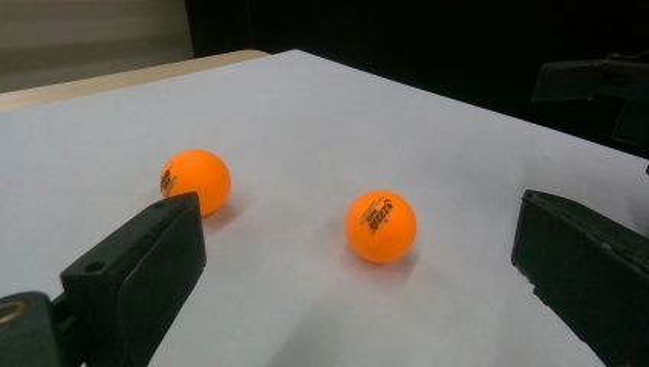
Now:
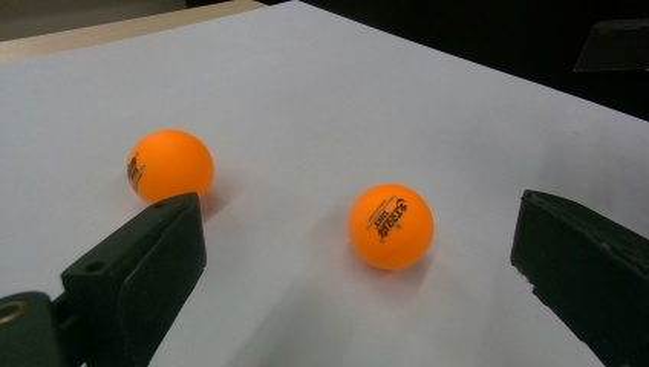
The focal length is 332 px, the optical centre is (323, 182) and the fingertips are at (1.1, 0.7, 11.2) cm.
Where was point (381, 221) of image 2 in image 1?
[371, 217]
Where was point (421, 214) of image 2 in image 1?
[405, 213]
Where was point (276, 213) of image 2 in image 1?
[283, 220]
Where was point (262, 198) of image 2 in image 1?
[271, 208]
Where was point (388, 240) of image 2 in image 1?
[378, 233]
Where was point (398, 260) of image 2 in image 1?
[387, 251]
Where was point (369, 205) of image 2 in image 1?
[362, 206]
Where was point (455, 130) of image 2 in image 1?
[440, 154]
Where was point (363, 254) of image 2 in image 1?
[357, 248]
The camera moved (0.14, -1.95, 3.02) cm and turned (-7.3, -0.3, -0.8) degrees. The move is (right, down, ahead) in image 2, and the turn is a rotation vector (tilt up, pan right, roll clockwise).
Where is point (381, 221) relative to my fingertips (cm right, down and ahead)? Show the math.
Match in image 1: (371, 217)
Lens distortion: small
Corrected for the turn = (371, 217) rotated by (7.3, 0.3, 0.8) degrees = (372, 175)
Parallax in y = 175 - 221 = -46 px
Pixels from centre = 175 - 182 = -7 px
Depth = (focal length * move down - pixels from centre * move ahead) / parallax = (332 * (-1.95) - (-7) * 3.02) / (-46) = (-647.4 - (-21.14)) / (-46) = -626.26 / (-46) = 13.6 cm
Right of the camera = (x - centre x) * depth / focal length = (381 - 323) * 13.6 / 332 = 2.4 cm
Down from the camera = (y - centre y) * depth / focal length = (221 - 182) * 13.6 / 332 = 1.6 cm
Offset = (right, down, depth) - fingertips = (2.4, 1.6, 13.6) - (1.1, 0.7, 11.2) = (1.3, 0.9, 2.4) cm
Between the fingers? no
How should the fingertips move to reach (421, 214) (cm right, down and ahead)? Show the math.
Match in image 1: (405, 213)
Lens distortion: small
Corrected for the turn = (405, 213) rotated by (7.3, 0.3, 0.8) degrees = (406, 172)
Parallax in y = 172 - 214 = -42 px
Pixels from centre = 172 - 182 = -10 px
Depth = (focal length * move down - pixels from centre * move ahead) / parallax = (332 * (-1.95) - (-10) * 3.02) / (-42) = (-647.4 - (-30.2)) / (-42) = -617.2 / (-42) = 14.7 cm
Right of the camera = (x - centre x) * depth / focal length = (421 - 323) * 14.7 / 332 = 4.3 cm
Down from the camera = (y - centre y) * depth / focal length = (214 - 182) * 14.7 / 332 = 1.4 cm
Offset = (right, down, depth) - fingertips = (4.3, 1.4, 14.7) - (1.1, 0.7, 11.2) = (3.2, 0.7, 3.5) cm
Between the fingers? no
